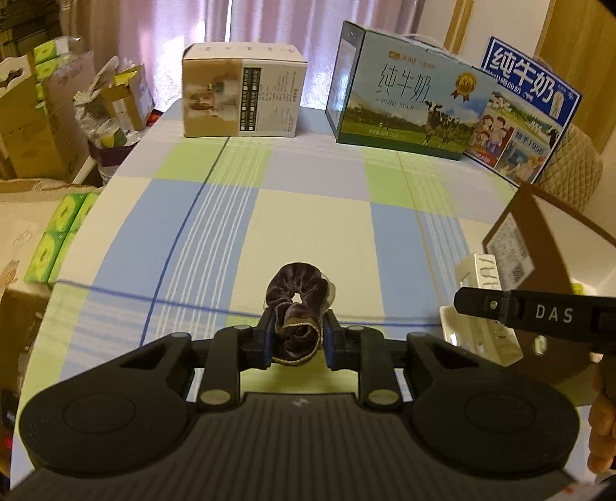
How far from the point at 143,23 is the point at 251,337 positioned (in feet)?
5.118

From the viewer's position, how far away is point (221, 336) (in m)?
0.091

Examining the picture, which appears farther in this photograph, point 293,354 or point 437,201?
point 437,201

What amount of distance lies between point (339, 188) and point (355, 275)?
0.465 feet

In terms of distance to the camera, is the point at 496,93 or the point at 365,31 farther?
the point at 496,93

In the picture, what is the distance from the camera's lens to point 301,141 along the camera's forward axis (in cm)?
45.4

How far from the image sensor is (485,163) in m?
0.528

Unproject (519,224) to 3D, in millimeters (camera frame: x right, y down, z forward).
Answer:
(267, -26, 274)

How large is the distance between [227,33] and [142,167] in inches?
43.17

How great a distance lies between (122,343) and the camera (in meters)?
0.209

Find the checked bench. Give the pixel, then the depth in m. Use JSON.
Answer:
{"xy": [308, 216], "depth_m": 0.342}

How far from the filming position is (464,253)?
1.131ft

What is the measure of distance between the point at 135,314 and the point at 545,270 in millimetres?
401

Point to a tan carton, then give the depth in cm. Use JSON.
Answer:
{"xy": [243, 91], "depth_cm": 37.5}

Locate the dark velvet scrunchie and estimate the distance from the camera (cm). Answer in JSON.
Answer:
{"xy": [298, 306], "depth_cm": 14.4}

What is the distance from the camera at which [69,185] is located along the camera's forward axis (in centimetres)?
69.2

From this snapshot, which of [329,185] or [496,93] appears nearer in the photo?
[329,185]

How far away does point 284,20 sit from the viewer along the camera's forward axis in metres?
1.011

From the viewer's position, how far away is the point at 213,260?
0.925ft

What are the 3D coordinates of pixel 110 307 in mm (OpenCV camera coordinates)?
(-180, 59, 226)
